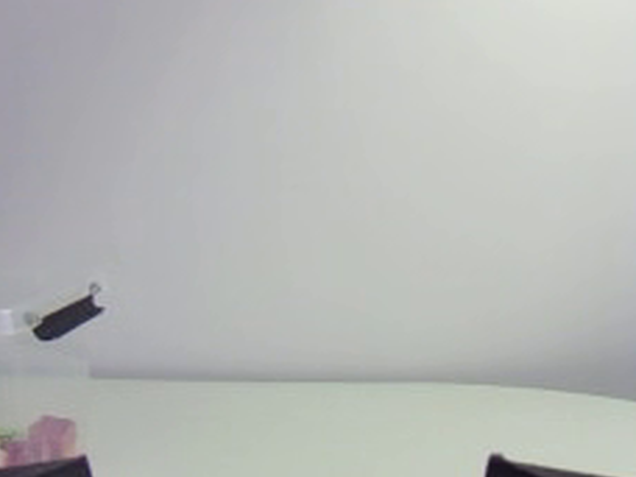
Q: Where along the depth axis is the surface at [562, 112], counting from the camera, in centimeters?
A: I'd say 77.6 cm.
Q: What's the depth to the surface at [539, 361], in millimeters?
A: Looks like 808 mm.
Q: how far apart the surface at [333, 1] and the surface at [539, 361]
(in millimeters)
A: They're about 540 mm apart.
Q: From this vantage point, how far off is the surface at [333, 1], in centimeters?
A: 76.1 cm from the camera.
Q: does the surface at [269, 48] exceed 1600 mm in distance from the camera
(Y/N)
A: N
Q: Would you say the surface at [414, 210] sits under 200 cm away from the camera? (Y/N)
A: Y
